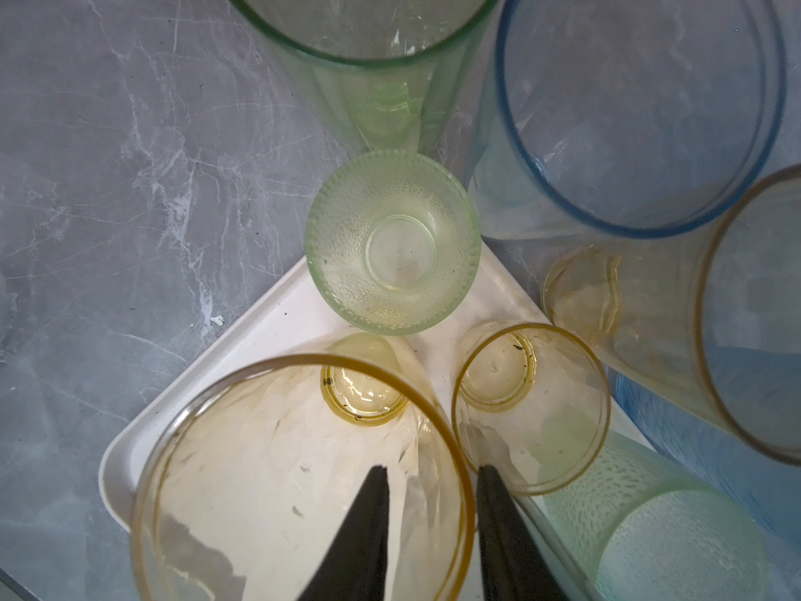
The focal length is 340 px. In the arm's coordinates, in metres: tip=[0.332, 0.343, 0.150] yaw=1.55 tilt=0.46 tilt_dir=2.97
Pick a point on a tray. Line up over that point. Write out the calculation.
Tray: pixel (291, 316)
Spot straight below the gripper: (420, 367)
Gap right in the picture ≈ -0.083 m
Gap up in the picture ≈ 0.033 m
Picture right, in the arm's axes = (cos(yaw), sin(yaw)) = (cos(1.55), sin(1.55)) = (0.021, 1.000)
Picture up, in the arm's axes = (-sin(yaw), cos(yaw)) = (-1.000, 0.021)
Move = gap right × picture right + gap up × picture up = -0.083 × (0.021, 1.000) + 0.033 × (-1.000, 0.021) = (-0.035, -0.082) m
Goal = tip + move = (0.332, 0.343) + (-0.035, -0.082) = (0.297, 0.261) m
Distance to move = √((-0.035)² + (-0.082)²) = 0.089 m
Already lined up (within 0.02 m)? 0.089 ≥ 0.02, so no
